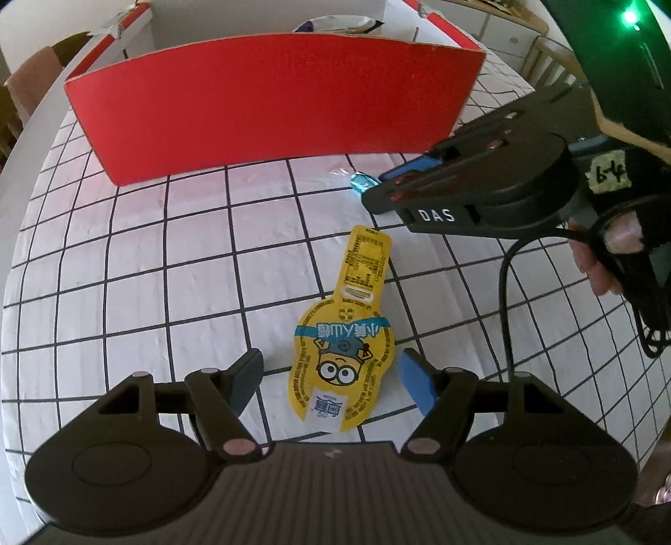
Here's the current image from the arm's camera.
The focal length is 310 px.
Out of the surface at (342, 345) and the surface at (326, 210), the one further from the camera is the surface at (326, 210).
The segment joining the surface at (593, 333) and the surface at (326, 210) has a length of 23.4 centimetres.
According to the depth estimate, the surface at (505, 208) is 9.6 centimetres from the camera.
